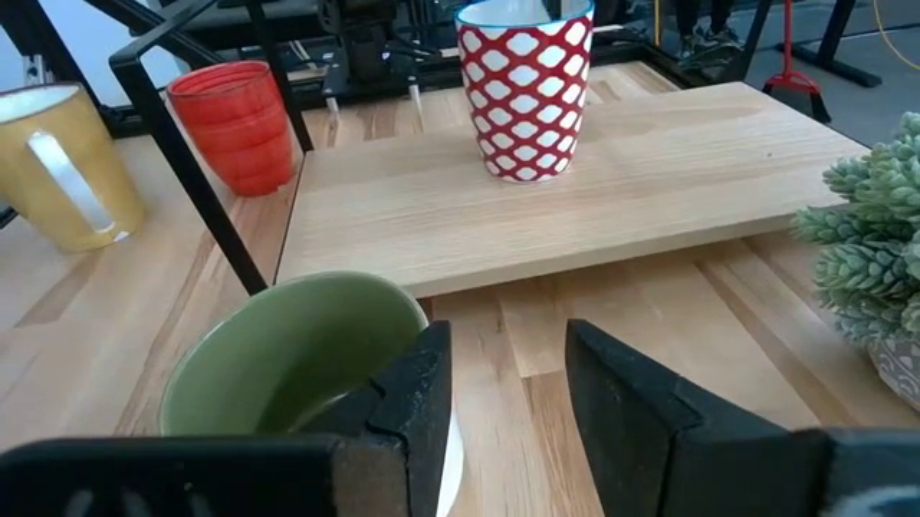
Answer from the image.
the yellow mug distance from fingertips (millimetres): 392
